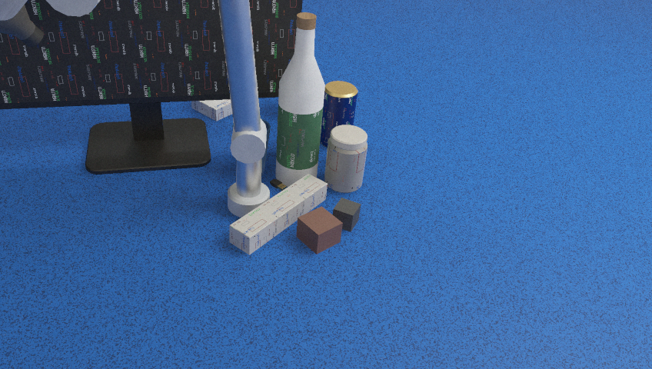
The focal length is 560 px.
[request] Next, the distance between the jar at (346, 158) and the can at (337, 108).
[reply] 14.7 cm.
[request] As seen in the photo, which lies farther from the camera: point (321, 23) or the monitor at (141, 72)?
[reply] Point (321, 23).
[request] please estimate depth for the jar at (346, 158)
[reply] 96.1 cm.
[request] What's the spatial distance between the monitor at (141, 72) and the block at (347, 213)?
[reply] 43.8 cm.
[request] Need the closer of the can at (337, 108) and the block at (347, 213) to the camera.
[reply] The block.
